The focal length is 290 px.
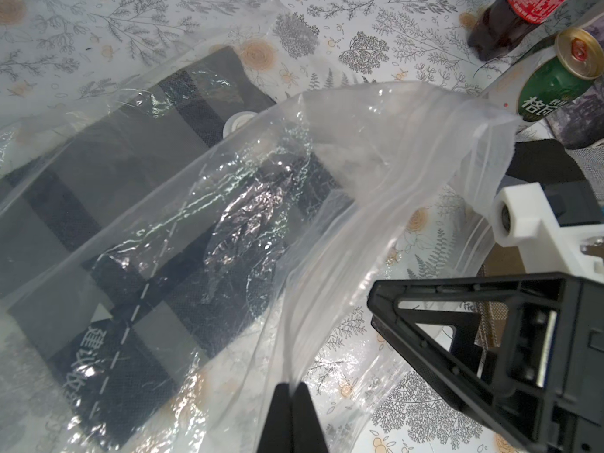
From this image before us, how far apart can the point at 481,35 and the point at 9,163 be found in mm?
579

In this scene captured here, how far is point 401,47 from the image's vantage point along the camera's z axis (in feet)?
1.350

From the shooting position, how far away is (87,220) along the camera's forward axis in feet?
0.880

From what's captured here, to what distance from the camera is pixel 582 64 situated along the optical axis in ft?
0.984

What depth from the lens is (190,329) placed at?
0.841 ft

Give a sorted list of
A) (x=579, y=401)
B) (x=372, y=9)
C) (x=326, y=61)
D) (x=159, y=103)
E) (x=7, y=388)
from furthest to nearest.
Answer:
(x=372, y=9), (x=326, y=61), (x=159, y=103), (x=7, y=388), (x=579, y=401)

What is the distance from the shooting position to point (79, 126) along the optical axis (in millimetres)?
285

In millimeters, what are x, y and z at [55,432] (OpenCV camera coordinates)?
(-199, 155, 223)

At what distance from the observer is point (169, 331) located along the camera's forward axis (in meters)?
0.252

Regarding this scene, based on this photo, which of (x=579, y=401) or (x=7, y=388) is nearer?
(x=579, y=401)

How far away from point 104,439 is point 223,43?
1.280 feet

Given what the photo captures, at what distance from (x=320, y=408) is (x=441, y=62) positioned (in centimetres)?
43.9

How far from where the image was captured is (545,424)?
12.0 centimetres

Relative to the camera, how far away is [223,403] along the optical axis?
257 millimetres

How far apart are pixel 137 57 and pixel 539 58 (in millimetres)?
419

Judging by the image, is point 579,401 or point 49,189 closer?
point 579,401

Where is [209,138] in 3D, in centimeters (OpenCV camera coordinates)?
(-10.1, -8.9, 31.5)
